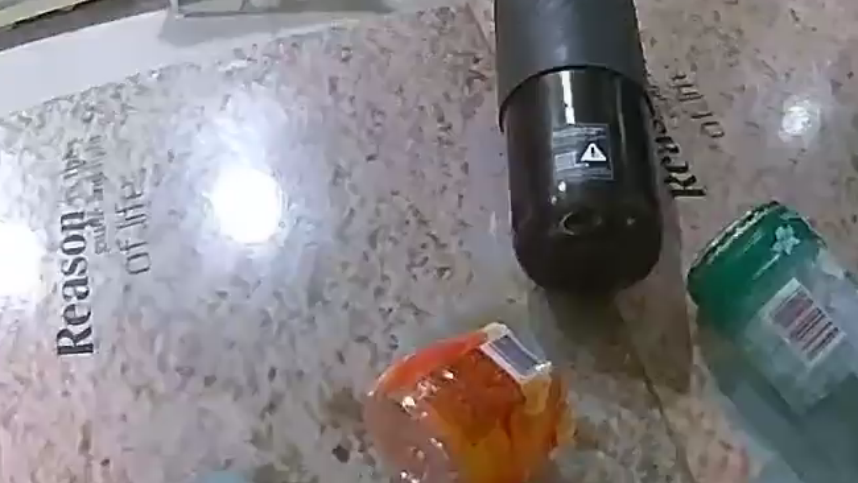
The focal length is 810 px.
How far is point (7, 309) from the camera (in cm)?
34.6
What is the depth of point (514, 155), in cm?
35.8
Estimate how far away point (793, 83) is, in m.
0.478
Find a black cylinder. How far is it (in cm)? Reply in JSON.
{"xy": [576, 112], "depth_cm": 34.4}
